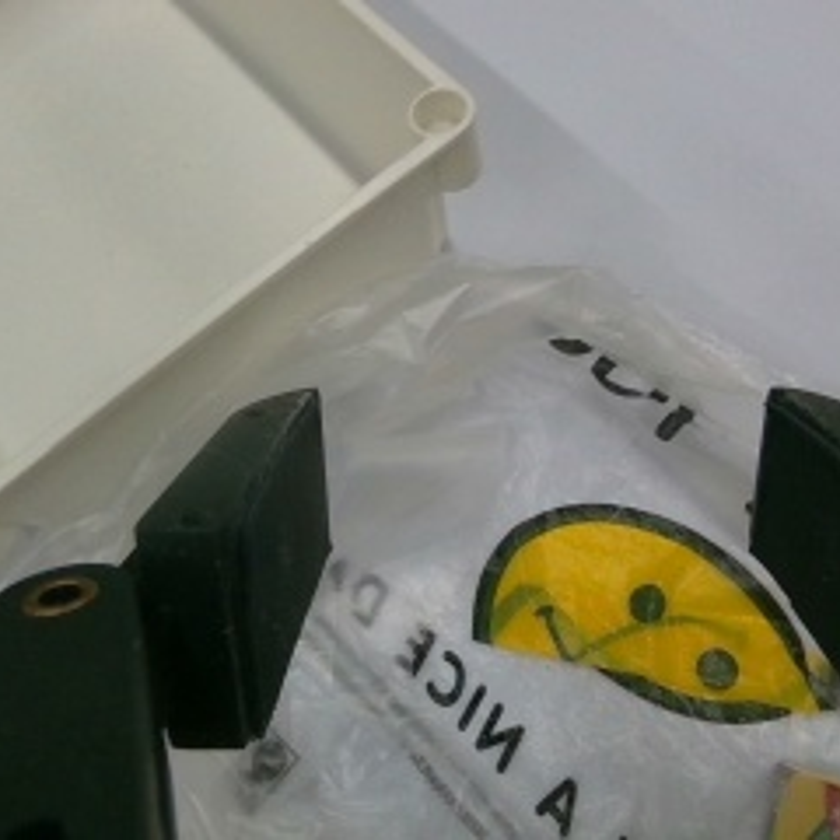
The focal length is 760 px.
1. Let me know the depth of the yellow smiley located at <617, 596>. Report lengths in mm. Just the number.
238
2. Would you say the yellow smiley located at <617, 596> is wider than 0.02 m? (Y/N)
Y
